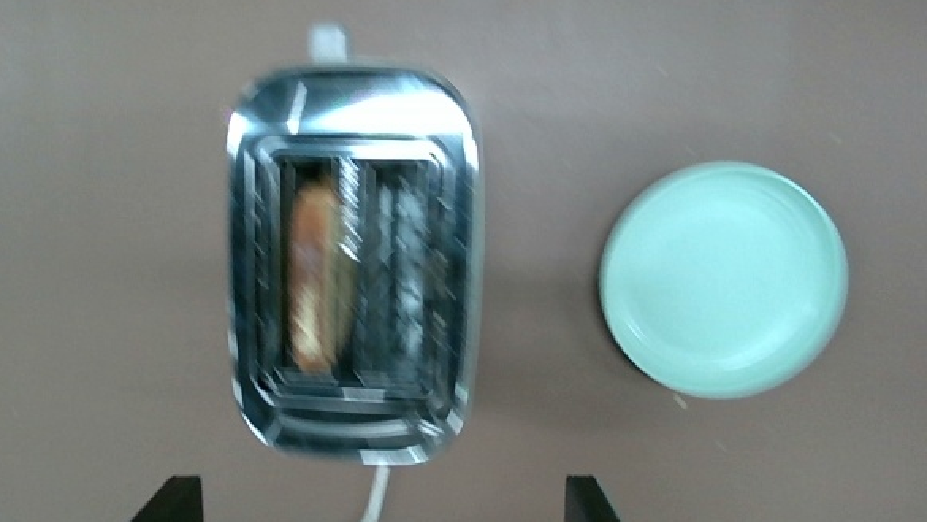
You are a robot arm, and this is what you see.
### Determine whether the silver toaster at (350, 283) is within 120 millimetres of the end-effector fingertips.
no

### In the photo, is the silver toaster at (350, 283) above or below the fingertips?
above

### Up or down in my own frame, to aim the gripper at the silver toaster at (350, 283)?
up

